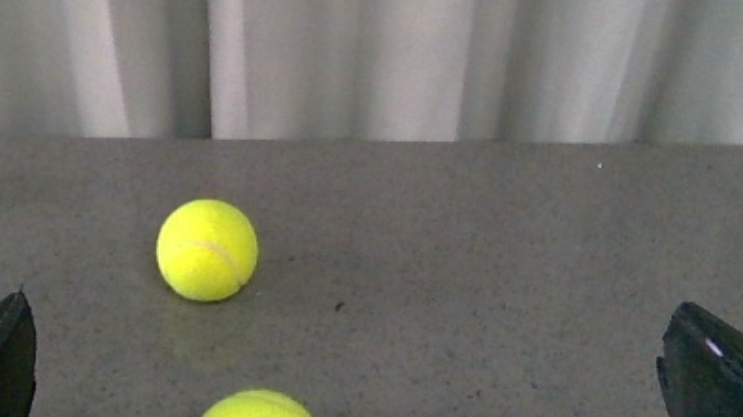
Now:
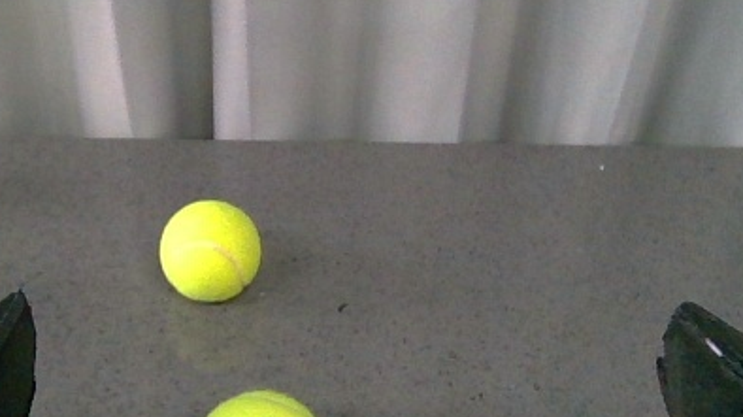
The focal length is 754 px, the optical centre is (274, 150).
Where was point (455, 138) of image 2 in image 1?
[452, 136]
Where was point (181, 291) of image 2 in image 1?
[178, 290]
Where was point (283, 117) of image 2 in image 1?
[281, 117]
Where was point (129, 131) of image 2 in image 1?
[126, 130]
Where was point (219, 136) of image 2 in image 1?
[217, 136]
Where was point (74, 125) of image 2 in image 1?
[71, 125]
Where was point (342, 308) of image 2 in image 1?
[339, 307]
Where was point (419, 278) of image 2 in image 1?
[417, 276]
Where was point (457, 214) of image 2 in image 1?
[454, 212]
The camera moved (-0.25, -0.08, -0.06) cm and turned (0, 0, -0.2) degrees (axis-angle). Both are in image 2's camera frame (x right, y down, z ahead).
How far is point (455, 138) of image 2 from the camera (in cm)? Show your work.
In image 1: (452, 136)
Lens distortion: small
Without the rotation = (452, 136) rotated by (0, 0, 0.2) degrees = (452, 137)
Shift in x = 452 − 455 = -3 px, too small to triangulate
Depth by eye ≈ 71.8 cm
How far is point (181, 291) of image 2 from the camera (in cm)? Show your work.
In image 1: (178, 290)
Lens distortion: small
Without the rotation = (178, 290) rotated by (0, 0, 0.2) degrees = (178, 290)
Shift in x = 178 − 181 = -3 px, too small to triangulate
Depth by eye ≈ 49.7 cm
